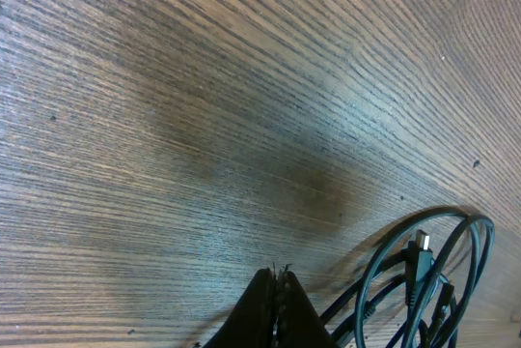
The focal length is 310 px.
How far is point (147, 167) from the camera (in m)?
0.107
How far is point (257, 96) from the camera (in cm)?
11.1
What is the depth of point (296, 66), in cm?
11.3
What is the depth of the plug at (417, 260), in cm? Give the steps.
Actual size ~ 3.9 cm
Edge pixels: (417, 232), (419, 294)
Apparent size = sqrt((419 - 417)**2 + (294 - 232)**2) = 62 px
Depth = focal length * actual size / apparent size = 310 * 3.9 / 62 = 19.5 cm
